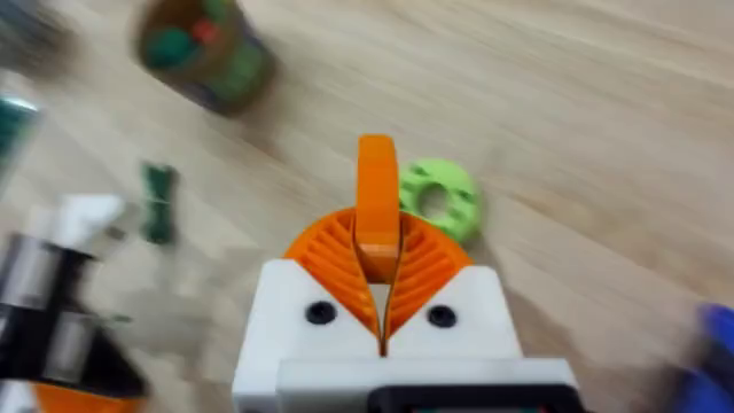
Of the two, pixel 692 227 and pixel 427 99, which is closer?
pixel 692 227

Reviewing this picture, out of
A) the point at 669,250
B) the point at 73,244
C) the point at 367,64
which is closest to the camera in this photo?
the point at 73,244

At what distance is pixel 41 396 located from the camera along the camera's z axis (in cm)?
31.7

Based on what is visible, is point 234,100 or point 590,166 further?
point 234,100

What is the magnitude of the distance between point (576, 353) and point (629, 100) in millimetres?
241

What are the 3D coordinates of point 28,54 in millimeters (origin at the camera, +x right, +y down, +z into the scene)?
(-568, -242, 691)

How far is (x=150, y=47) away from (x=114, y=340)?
357 mm

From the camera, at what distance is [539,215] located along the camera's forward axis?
38.9 cm

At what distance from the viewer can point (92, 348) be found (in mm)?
485

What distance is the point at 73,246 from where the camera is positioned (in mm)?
316

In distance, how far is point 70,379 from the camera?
335 mm

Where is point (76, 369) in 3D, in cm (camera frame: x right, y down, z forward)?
(-23.9, 13.7, 33.8)

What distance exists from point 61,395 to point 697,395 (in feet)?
1.544

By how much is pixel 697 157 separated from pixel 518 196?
151 mm

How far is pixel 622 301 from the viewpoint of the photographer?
13.57 inches

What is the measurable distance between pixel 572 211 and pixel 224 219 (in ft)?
1.247

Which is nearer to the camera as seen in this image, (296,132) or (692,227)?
(692,227)

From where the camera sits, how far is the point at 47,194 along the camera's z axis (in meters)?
0.623

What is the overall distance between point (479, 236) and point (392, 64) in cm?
23.1

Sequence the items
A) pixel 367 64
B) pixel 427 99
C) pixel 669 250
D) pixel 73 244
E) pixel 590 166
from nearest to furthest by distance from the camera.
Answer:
pixel 73 244 < pixel 669 250 < pixel 590 166 < pixel 427 99 < pixel 367 64

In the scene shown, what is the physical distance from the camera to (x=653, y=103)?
39.1cm

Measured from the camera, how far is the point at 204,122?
0.560 meters

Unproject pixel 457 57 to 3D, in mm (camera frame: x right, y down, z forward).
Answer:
(95, -160, 471)
